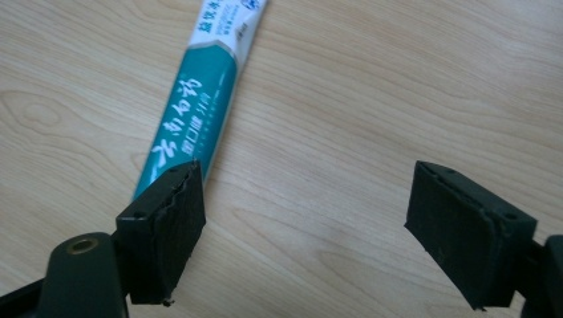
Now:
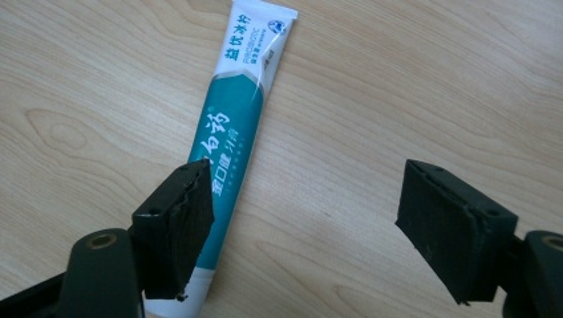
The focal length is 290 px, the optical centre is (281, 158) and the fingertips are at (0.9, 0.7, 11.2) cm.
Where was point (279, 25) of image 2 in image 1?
[252, 2]
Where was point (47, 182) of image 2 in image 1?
[17, 159]
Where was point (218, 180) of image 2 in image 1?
[189, 141]
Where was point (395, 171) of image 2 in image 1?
[375, 135]
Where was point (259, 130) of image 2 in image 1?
[234, 99]
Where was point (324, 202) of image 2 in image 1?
[303, 167]
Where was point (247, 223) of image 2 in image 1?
[222, 190]
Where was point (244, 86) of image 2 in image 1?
[217, 55]
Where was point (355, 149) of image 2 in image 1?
[333, 115]
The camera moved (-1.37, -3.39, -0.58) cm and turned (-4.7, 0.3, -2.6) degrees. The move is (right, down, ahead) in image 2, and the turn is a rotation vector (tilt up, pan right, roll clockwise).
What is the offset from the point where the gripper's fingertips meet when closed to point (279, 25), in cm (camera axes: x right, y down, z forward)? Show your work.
Match in image 1: (252, 2)
Lens distortion: small
Without the rotation = (252, 2) rotated by (4.7, -0.3, 2.6) degrees = (257, -32)
Parallax in y = -32 - 25 = -57 px
Pixels from centre = -32 - 158 = -190 px
Depth = (focal length × move down - pixels from centre × move ahead) / parallax = (290 × (-3.39) - (-190) × (-0.58)) / (-57) = (-983.1 - 110.2) / (-57) = -1093.3 / (-57) = 19.2 cm
Right of the camera = (x - centre x) × depth / focal length = (279 - 281) × 19.2 / 290 = -0.1 cm
Down from the camera = (y - centre y) × depth / focal length = (25 - 158) × 19.2 / 290 = -8.8 cm
From the fingertips = (right, down, depth) - fingertips = (-0.1, -8.8, 19.2) - (0.9, 0.7, 11.2) = (-1.0, -9.5, 8.0) cm
Is that point where the fingertips would close? no
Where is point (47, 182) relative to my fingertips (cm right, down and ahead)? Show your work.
Match in image 1: (17, 159)
Lens distortion: small
Without the rotation = (17, 159) rotated by (4.7, -0.3, 2.6) degrees = (14, 123)
Parallax in y = 123 - 182 = -59 px
Pixels from centre = 123 - 158 = -35 px
Depth = (focal length × move down - pixels from centre × move ahead) / parallax = (290 × (-3.39) - (-35) × (-0.58)) / (-59) = (-983.1 - 20.3) / (-59) = -1003.4 / (-59) = 17.0 cm
Right of the camera ≈ -13.9 cm
Down from the camera ≈ 1.4 cm
From the fingertips = (right, down, depth) - fingertips = (-13.9, 1.4, 17.0) - (0.9, 0.7, 11.2) = (-14.8, 0.7, 5.8) cm
Is that point where the fingertips would close? no
